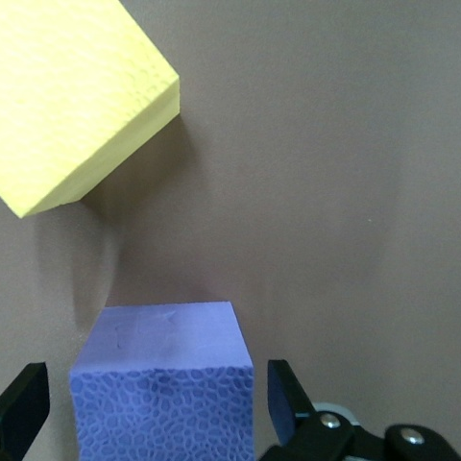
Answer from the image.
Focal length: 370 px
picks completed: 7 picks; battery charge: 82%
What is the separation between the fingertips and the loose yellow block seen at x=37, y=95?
about 11.9 centimeters
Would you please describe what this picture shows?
A yellow block and a bluish-purple block sit on a plain grey surface, with the black fingers of a gripper visible at the bottom.
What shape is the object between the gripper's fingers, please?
It is shaped like a block, with flat faces and straight edges.
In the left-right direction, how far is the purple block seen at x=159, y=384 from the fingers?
0.3 centimeters right
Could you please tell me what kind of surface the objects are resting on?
A plain grey surface
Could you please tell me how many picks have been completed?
7 picks have been completed.
